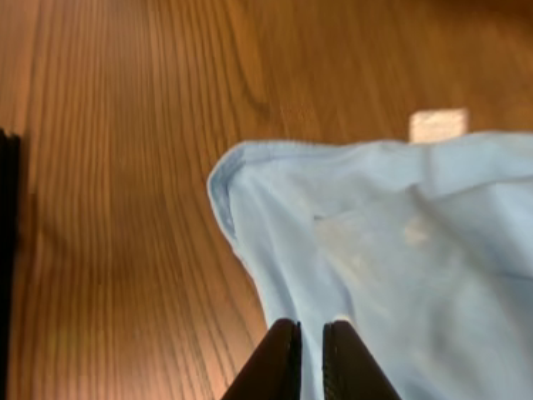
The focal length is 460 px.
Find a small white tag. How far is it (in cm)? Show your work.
Location: (438, 125)
Edges: (410, 127), (467, 123)
Size in the image = sqrt((467 - 410)**2 + (127 - 123)**2) = 57 px
True size ~ 2.9 cm
Distance from the camera = focal length * true size / size in the image = 460 * 2.9 / 57 = 23.4 cm
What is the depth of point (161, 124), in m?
0.312
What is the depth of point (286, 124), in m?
0.277
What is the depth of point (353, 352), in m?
0.076
